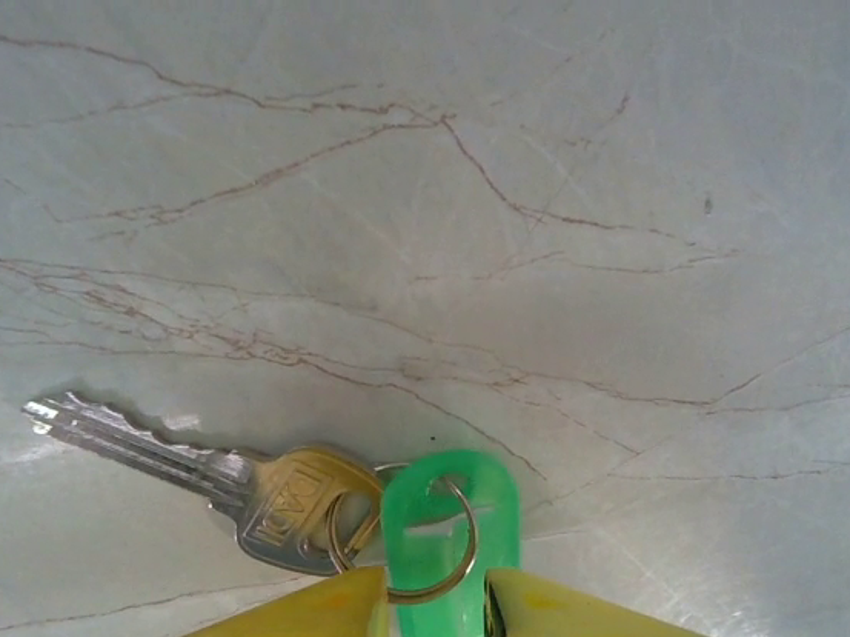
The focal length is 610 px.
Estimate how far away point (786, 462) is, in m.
0.107
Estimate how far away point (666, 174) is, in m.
0.083
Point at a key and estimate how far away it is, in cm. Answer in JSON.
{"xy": [277, 499], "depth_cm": 9.4}
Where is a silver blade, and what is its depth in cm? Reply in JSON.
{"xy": [212, 473], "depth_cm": 9.1}
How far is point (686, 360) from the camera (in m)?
0.096
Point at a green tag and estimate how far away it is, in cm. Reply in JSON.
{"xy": [425, 523], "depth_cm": 9.6}
